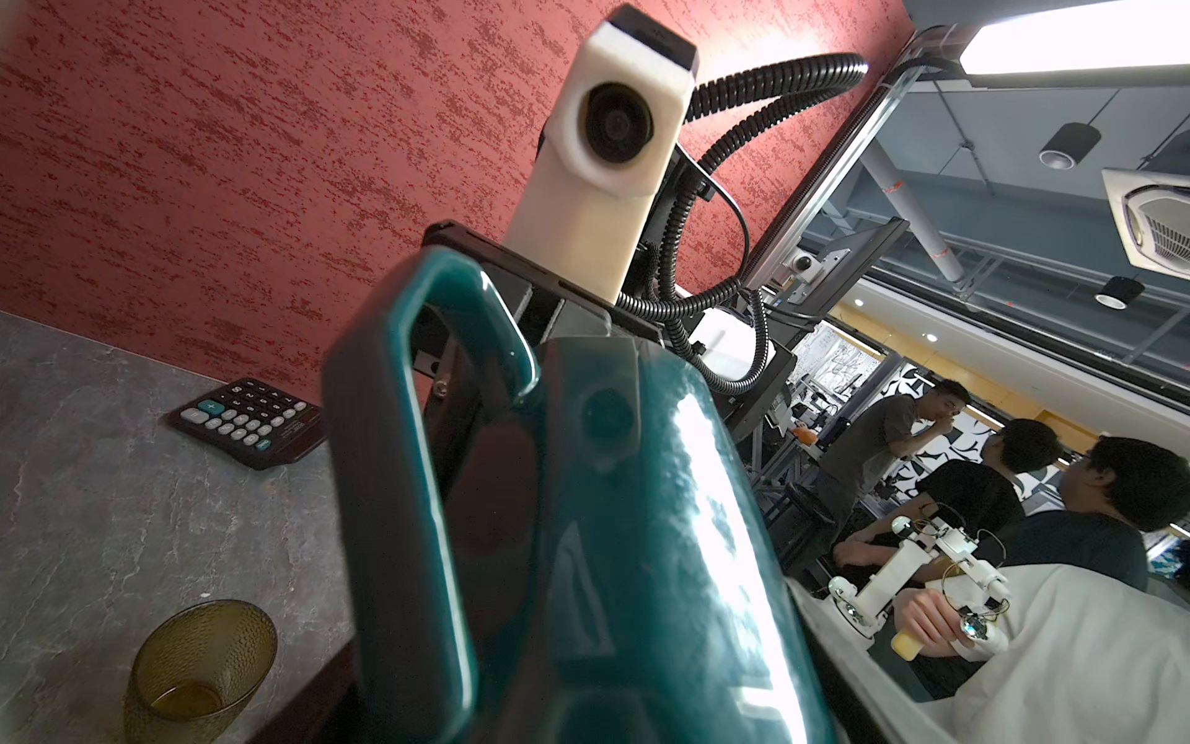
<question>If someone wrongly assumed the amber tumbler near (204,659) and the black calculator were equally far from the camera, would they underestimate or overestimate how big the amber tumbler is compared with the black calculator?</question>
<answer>overestimate</answer>
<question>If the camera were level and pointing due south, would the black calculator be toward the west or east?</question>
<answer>east</answer>
